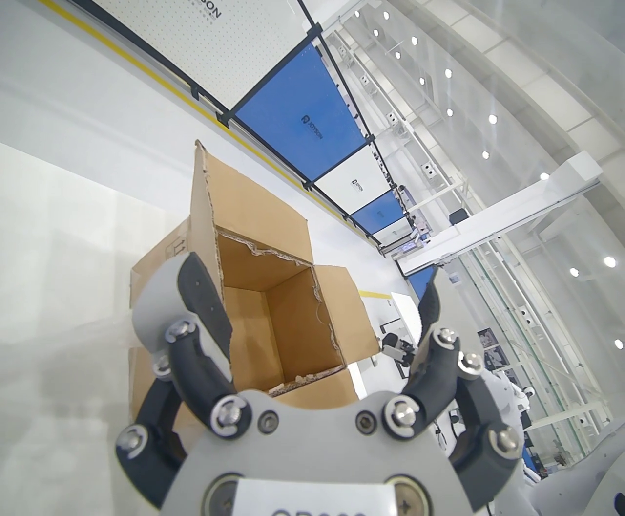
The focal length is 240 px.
Question: Need the closer of the spot at (82,353) and the spot at (376,34) to the camera.
Answer: The spot at (82,353).

Question: What's the depth to the spot at (139,147)?
Answer: 1.25 metres.

Question: What is the distance between the camera and the spot at (500,208)?
Answer: 4.36 metres.

Question: what's the real distance the spot at (382,295) to the spot at (139,147)
Answer: 3.61 metres.

Question: What depth would a depth sensor at the camera report for the spot at (387,115)?
Answer: 5.96 metres.

Question: In three-dimensional space, how far apart are the spot at (227,133) and the spot at (500,208)?
Answer: 4.89 metres.

